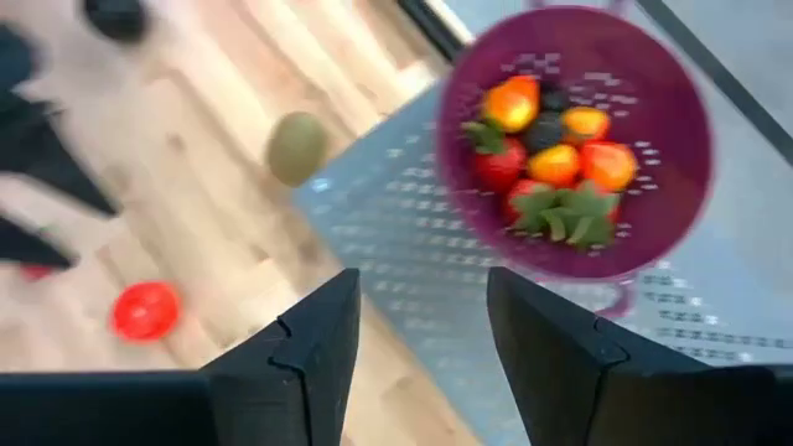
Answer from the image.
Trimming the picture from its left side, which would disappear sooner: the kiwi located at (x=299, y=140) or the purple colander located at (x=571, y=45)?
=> the kiwi
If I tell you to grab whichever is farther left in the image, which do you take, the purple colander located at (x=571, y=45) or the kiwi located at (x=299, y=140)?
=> the kiwi
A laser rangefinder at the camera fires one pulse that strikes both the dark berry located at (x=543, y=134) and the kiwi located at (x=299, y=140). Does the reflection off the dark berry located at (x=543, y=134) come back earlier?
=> yes
